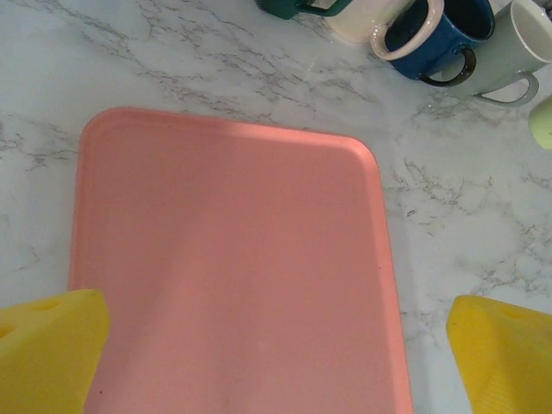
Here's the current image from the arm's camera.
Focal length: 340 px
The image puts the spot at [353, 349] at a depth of 30 centimeters.
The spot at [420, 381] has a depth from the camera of 32 centimeters.
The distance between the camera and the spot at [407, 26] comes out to 36 centimeters.
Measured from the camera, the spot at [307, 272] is 30 centimeters away.
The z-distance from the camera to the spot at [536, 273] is 43 centimeters.
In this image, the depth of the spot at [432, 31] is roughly 33 centimeters.
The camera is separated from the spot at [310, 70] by 36 centimeters.
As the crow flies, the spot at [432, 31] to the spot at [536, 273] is 33 centimeters.
